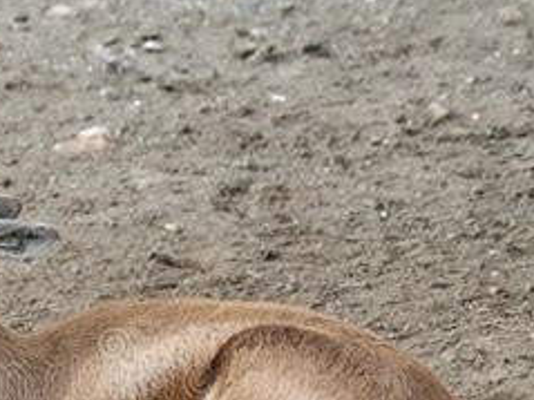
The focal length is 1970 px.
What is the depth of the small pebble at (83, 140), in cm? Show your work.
Edge pixels: (53, 145), (114, 136)
Physical size ≈ 35.2 cm
Apparent size = √((114 − 53)² + (145 − 136)²) = 62 px
Distance from the camera = focal length × physical size ÷ apparent size = 1970 × 35.2 ÷ 62 = 1118.5 cm
